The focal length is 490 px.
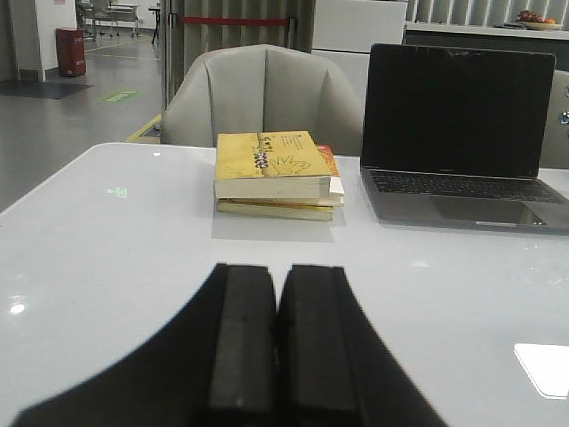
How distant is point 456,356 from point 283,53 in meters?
0.932

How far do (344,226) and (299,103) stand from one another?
0.621 meters

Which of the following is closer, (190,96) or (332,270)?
(332,270)

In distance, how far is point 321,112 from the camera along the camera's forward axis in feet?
3.854

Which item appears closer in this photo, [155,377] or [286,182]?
[155,377]

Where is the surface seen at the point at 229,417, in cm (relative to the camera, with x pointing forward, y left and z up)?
(6.9, 0.7, -2.8)

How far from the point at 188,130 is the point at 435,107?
0.529 metres

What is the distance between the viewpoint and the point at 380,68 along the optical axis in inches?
31.25

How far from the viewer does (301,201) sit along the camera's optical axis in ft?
2.074

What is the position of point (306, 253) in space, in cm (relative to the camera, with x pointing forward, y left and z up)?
(56.3, -2.5, -4.5)

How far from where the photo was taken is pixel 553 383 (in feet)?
1.298

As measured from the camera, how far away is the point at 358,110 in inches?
43.35

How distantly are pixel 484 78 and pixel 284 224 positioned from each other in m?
0.435

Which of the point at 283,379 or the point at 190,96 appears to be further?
the point at 190,96

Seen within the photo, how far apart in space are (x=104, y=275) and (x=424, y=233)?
382 mm

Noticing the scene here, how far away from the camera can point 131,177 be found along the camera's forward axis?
75.0cm

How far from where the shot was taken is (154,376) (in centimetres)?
7.1

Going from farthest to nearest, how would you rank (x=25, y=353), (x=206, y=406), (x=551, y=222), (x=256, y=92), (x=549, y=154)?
(x=256, y=92) > (x=549, y=154) > (x=551, y=222) > (x=25, y=353) > (x=206, y=406)

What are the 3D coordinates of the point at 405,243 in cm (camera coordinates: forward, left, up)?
(60.0, -14.6, -3.6)

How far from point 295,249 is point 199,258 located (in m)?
0.110

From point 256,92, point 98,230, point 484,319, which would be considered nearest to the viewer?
point 484,319

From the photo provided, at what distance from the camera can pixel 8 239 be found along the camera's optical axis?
0.550m

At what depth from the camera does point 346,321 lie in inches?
3.57
